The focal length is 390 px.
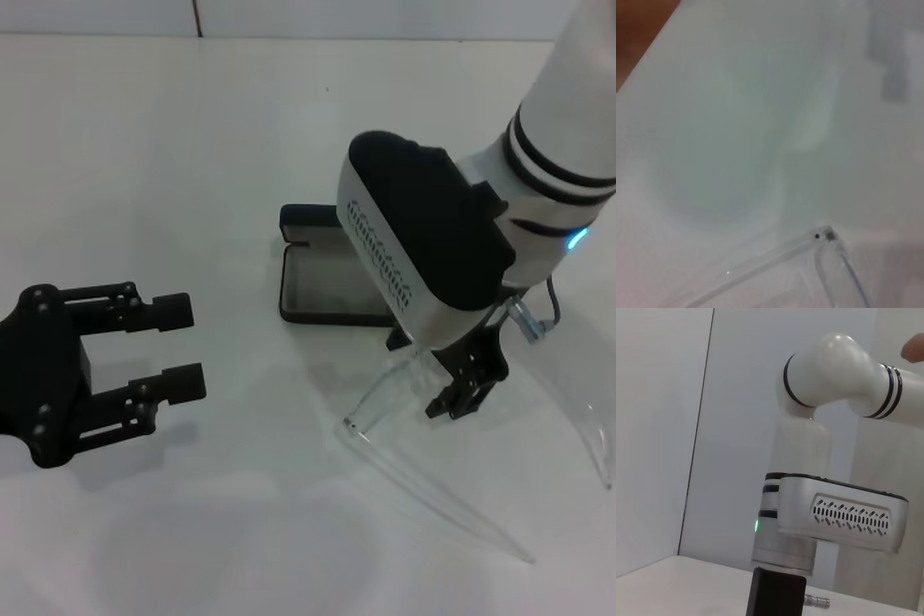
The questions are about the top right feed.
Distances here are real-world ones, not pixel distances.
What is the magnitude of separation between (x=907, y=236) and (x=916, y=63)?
0.126 m

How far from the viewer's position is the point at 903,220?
0.252 meters

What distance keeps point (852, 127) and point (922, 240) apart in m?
0.086

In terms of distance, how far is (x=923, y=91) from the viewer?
0.283m

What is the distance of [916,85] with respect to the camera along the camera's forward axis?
0.931ft

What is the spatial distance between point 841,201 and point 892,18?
14.8cm

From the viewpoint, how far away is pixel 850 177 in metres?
0.258

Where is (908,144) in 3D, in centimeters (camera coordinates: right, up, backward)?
(9.4, 0.6, -26.9)

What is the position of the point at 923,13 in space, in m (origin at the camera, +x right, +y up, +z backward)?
(0.117, 0.107, -0.302)

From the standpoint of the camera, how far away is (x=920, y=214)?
0.833 ft

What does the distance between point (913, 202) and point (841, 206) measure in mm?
47

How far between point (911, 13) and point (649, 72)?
0.657ft

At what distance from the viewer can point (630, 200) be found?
0.244 metres

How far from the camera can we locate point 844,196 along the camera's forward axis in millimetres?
255

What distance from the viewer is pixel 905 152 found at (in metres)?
0.266

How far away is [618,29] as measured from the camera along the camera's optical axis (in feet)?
2.462

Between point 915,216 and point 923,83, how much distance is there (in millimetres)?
98

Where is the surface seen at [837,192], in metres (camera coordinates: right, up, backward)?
(0.044, -0.025, -0.255)
